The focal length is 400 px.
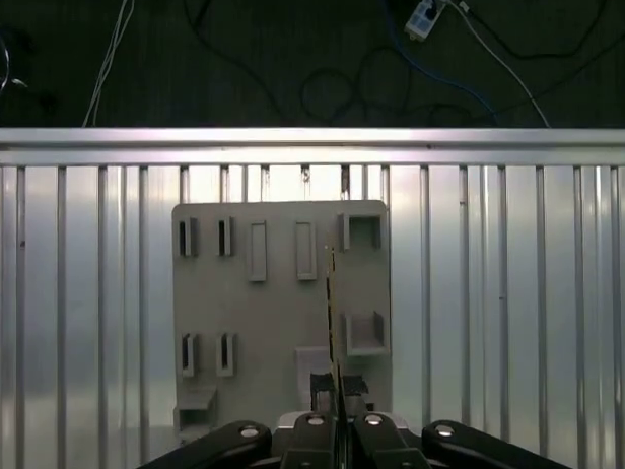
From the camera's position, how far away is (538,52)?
50.95 inches

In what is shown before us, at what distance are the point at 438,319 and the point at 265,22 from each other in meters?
1.16

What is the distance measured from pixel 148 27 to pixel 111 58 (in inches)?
5.91

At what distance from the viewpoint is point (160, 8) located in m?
1.24

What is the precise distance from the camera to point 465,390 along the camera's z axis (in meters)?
0.40

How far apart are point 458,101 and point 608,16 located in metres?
0.59

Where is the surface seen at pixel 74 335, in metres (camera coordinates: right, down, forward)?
(-0.233, 0.099, 0.388)

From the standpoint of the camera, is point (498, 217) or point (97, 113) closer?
point (498, 217)

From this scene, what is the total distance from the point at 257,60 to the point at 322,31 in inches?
8.73

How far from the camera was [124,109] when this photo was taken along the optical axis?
122.8 centimetres

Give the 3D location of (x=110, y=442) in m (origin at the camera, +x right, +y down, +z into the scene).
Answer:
(-0.198, 0.203, 0.387)

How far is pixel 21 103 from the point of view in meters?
1.23

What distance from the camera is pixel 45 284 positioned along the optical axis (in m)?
0.39

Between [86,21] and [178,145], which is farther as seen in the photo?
[86,21]

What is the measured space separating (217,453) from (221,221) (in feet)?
0.94

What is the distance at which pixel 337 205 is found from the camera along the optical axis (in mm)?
392

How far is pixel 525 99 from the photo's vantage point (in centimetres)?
127.8

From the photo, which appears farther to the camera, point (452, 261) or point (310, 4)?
point (310, 4)

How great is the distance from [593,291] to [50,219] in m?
0.55

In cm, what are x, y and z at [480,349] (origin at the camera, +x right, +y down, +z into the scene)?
(16.9, 11.6, 40.0)

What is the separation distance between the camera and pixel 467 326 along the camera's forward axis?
40.1 cm
